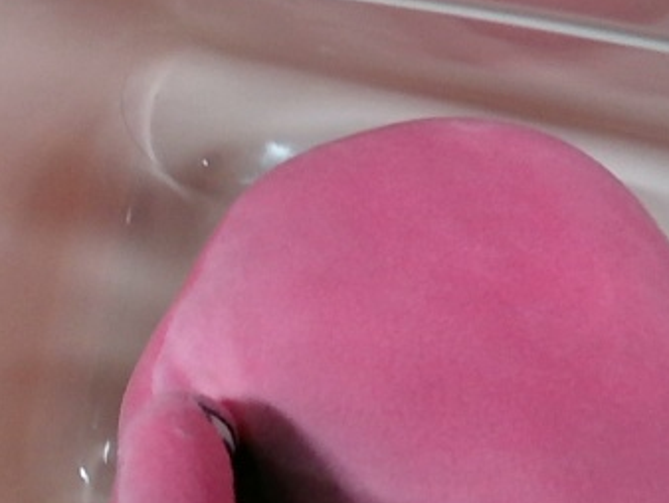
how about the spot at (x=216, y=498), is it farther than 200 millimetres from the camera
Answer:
No
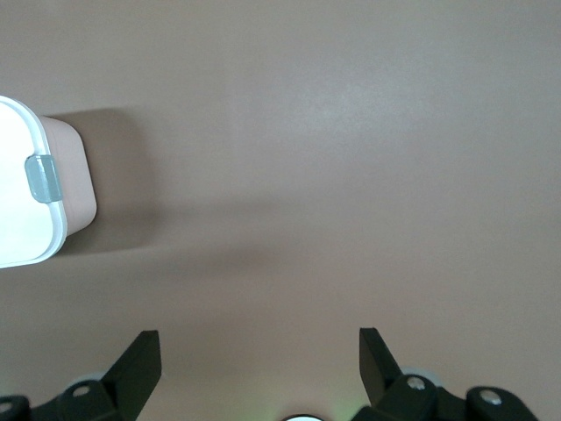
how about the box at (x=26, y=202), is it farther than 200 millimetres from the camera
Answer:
Yes
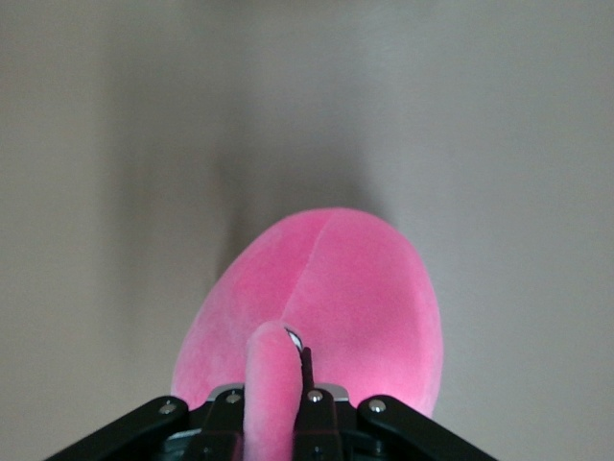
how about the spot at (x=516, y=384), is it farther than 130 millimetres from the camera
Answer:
Yes
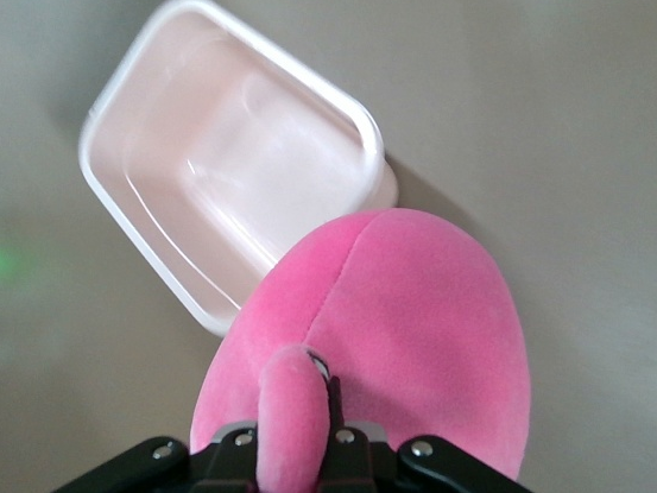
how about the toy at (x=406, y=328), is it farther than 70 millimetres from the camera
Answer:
Yes
